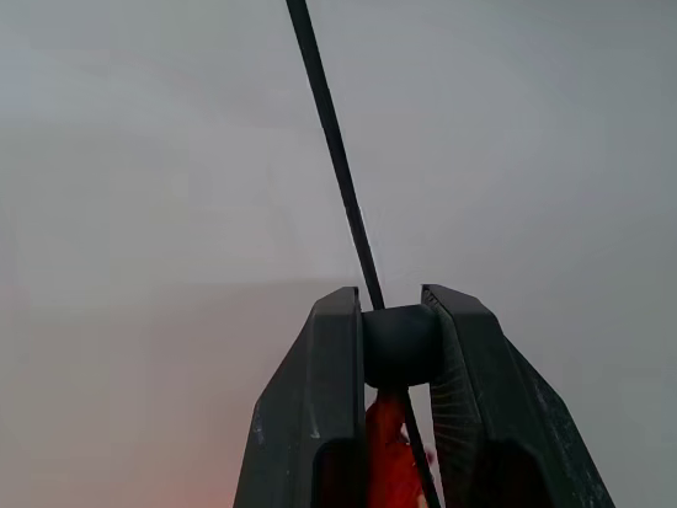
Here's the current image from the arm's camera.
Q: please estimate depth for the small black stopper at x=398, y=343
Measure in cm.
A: about 8.5 cm
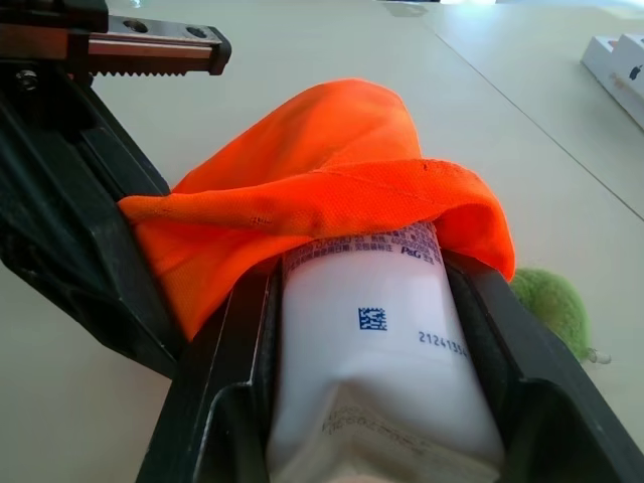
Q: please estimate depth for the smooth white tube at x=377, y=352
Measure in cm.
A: about 5.8 cm
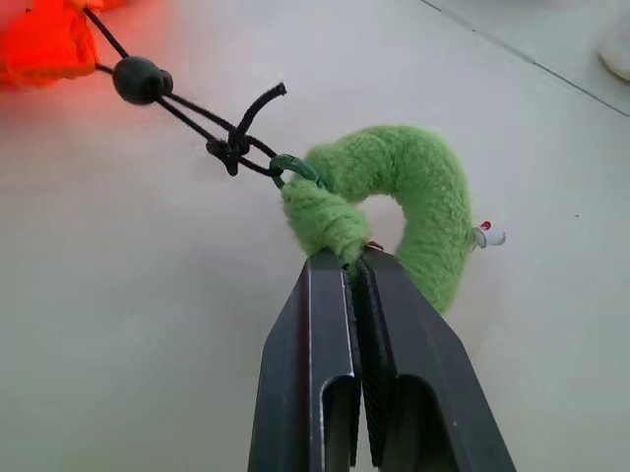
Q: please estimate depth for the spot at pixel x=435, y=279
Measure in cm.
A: about 10.2 cm
